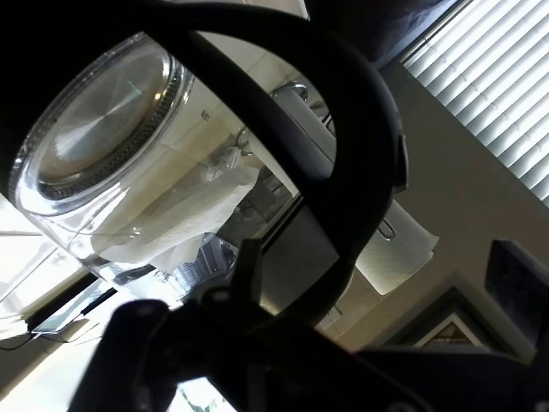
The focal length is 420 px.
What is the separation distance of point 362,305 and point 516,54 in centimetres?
89.2

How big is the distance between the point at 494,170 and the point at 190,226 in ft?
3.27

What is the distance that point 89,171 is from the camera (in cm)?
31.5

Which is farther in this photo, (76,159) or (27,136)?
(76,159)

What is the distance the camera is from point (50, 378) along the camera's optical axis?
109.7cm

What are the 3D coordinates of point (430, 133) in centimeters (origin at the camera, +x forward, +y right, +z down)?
(124.5, 47.2, -22.0)

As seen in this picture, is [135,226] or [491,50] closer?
[135,226]

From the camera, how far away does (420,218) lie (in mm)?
1215

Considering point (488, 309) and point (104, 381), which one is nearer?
point (104, 381)

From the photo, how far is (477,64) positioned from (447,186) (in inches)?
15.59

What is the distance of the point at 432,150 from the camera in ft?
4.06

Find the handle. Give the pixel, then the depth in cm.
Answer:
(366, 131), 18.8 cm

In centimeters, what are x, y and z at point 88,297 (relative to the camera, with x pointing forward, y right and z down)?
(66.2, -28.7, 14.2)

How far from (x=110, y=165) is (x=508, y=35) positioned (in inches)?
52.91

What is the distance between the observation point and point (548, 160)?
1209 millimetres

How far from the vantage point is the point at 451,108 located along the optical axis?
4.165 feet

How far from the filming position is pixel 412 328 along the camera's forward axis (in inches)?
44.97

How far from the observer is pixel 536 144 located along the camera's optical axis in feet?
4.00
